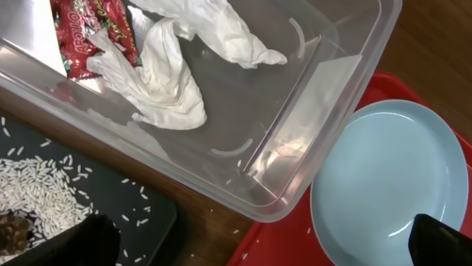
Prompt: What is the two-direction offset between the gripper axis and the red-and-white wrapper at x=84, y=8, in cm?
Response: Left: 13.9 centimetres, up: 4.8 centimetres

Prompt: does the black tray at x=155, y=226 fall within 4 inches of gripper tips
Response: No

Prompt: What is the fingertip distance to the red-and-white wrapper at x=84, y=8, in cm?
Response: 23.2 centimetres

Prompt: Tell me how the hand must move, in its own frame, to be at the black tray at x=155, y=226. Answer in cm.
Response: Left: 9.3 centimetres, down: 12.4 centimetres, forward: 12.6 centimetres

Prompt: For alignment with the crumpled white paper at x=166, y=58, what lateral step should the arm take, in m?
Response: Left: 0.078 metres

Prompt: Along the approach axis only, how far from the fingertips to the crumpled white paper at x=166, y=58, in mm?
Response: 171 millimetres

